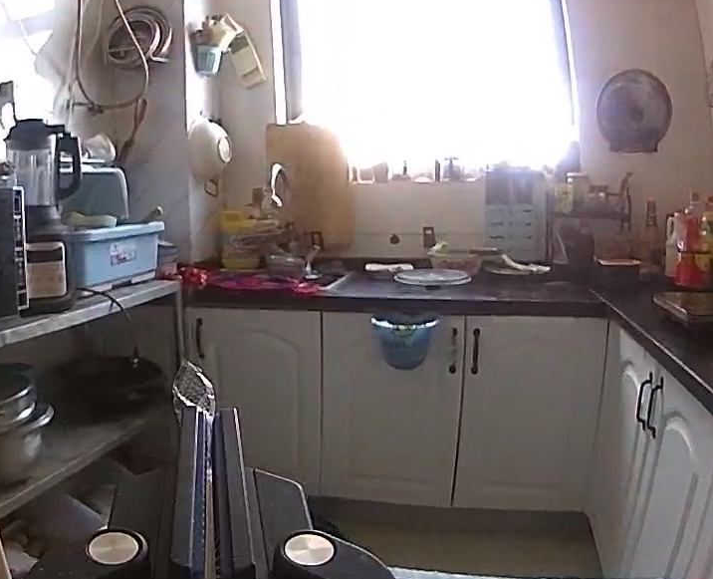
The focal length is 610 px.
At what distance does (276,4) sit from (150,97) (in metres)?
0.666

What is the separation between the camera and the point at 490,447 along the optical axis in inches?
67.45

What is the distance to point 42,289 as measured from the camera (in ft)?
3.929

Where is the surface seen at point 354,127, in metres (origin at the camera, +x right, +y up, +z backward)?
(0.004, 0.617, -2.297)

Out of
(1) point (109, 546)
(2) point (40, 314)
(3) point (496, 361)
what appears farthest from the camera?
(3) point (496, 361)

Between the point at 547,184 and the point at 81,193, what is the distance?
155.2cm

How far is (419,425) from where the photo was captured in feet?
5.693

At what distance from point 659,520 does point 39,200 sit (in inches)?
58.18

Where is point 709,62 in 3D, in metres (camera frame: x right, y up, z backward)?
(1.342, 0.782, -1.856)

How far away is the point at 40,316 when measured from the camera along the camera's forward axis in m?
1.194

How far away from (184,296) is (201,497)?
176.8 centimetres

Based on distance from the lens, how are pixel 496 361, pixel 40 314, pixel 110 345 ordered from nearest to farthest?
pixel 40 314, pixel 496 361, pixel 110 345

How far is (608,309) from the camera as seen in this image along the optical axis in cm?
156.9

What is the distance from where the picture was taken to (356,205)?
7.441 ft

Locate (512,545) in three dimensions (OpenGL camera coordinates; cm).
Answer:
(47.7, -71.5, -160.8)

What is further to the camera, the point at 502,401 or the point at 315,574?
the point at 502,401

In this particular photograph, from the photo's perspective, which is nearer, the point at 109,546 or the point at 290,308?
the point at 109,546

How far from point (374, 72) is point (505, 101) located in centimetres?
51.3

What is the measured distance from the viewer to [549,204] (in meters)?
2.088

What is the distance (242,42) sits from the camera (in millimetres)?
2179

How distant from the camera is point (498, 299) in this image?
1658 millimetres

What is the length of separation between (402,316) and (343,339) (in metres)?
0.186

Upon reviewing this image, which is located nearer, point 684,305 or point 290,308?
point 684,305
